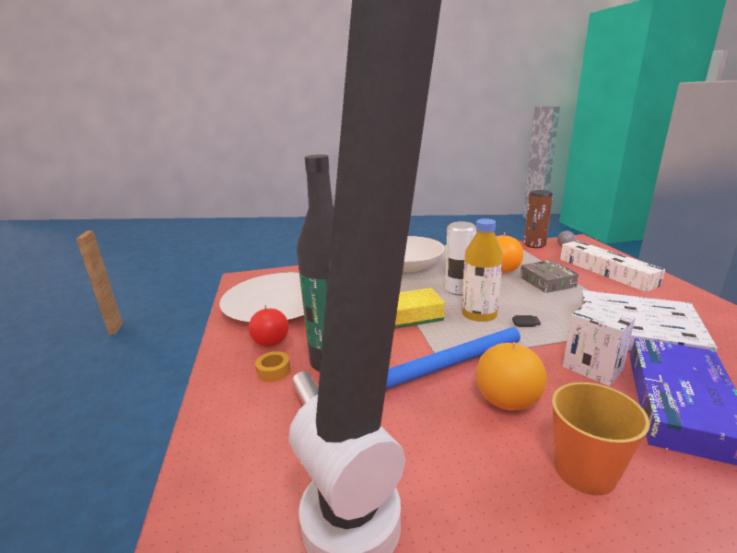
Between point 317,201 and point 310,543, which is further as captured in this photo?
point 317,201

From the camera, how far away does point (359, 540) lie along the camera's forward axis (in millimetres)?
349

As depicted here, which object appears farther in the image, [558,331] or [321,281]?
[558,331]

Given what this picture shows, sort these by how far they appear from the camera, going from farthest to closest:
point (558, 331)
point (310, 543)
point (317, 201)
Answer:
point (558, 331), point (317, 201), point (310, 543)

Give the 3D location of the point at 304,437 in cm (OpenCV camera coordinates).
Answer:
(-5.3, 13.2, 34.7)

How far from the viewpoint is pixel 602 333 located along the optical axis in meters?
0.547

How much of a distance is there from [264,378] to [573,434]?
1.300ft

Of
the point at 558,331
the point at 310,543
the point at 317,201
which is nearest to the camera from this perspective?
the point at 310,543

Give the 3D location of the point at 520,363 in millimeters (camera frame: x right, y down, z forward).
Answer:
(179, 102, 497)

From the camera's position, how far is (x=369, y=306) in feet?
0.949

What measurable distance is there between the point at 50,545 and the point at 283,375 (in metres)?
1.088

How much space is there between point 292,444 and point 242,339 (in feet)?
1.241

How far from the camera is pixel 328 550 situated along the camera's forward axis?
1.134 feet

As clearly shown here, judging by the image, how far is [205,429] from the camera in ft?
1.713

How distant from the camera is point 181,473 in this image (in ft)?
1.516

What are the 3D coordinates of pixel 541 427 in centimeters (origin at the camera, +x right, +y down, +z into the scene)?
(20.5, 17.8, 50.1)

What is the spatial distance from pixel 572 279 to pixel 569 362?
0.276 m

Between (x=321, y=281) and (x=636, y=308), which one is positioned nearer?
(x=321, y=281)

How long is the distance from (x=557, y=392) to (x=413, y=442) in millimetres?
169

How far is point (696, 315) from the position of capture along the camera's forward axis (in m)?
0.660

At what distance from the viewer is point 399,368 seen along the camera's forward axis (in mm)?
572

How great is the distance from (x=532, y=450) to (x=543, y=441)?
21mm

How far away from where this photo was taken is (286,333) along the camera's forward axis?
678mm
